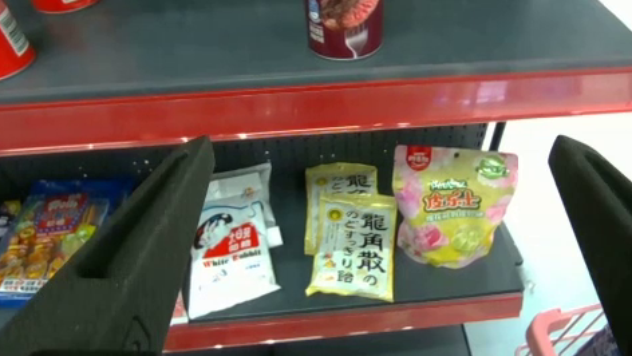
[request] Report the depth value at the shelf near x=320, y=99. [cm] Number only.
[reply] 35.6
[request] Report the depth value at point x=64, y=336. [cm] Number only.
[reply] 6.8
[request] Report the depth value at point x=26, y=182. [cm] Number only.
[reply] 84.6
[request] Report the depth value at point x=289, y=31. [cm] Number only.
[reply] 41.2
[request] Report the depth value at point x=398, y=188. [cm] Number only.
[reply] 63.2
